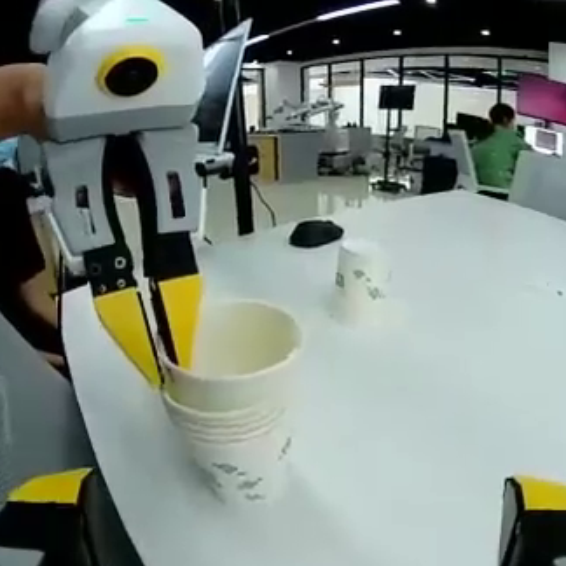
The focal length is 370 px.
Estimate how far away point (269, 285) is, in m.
0.498
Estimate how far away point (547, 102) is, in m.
2.017
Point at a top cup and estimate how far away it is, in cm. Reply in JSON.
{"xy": [248, 341], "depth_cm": 20.7}
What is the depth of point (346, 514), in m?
0.208
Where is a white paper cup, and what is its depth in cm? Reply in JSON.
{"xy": [364, 268], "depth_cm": 37.6}
